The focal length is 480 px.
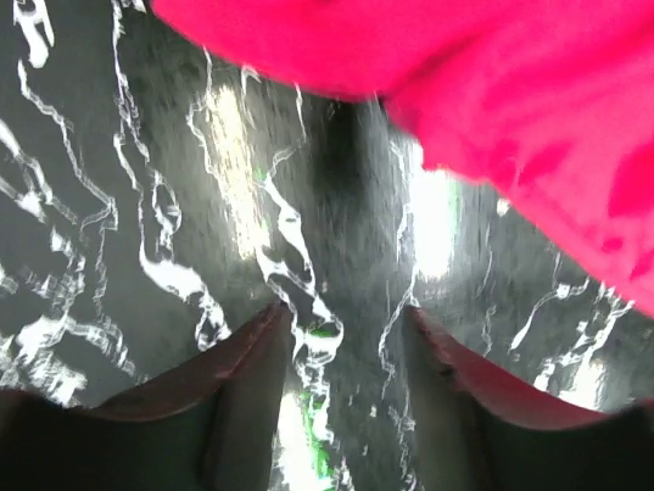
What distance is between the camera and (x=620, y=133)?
0.20 meters

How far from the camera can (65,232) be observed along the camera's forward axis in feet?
0.73

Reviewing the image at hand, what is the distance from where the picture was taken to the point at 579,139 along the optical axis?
19.8 cm

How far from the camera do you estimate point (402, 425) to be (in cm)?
26.6

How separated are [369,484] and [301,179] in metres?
0.19

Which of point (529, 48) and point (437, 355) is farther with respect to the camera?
point (529, 48)

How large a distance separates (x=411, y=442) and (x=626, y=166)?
0.18m

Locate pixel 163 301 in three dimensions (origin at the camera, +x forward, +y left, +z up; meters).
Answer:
(0.237, 0.080, -0.028)

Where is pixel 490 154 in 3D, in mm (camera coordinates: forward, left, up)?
(200, -70, 39)

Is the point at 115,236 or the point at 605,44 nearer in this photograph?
the point at 605,44

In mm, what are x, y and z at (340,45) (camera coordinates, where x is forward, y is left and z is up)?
(186, -5, 78)

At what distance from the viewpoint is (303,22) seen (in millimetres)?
184

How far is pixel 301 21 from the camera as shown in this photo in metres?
0.18

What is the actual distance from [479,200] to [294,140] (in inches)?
3.42

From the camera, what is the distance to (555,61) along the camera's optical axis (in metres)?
0.18

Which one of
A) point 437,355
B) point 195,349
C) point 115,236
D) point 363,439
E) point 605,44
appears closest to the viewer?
point 437,355

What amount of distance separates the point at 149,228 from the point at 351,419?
0.15 metres

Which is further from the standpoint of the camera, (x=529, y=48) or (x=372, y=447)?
(x=372, y=447)

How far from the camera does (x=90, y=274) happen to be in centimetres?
23.2

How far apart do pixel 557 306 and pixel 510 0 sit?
144mm

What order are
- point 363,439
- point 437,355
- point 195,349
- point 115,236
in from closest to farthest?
point 437,355 → point 115,236 → point 195,349 → point 363,439

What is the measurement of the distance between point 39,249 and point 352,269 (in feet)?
0.48

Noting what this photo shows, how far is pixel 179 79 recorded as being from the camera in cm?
19.6
